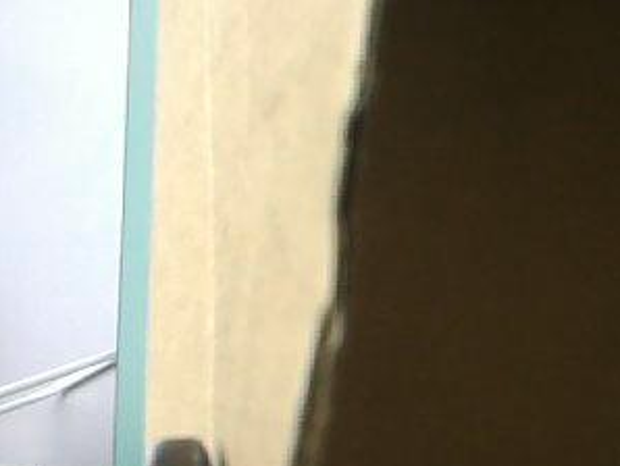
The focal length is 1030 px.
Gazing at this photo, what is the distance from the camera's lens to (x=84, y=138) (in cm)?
224.5

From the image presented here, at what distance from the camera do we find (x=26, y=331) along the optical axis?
236.4 centimetres

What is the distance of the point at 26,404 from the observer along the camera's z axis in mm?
2311

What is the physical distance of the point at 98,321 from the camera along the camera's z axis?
209.8 cm

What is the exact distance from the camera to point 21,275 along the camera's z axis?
2.42 m

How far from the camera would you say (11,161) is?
8.327 ft

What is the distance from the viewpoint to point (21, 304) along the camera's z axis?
2400 millimetres

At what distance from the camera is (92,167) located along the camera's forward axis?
7.199ft
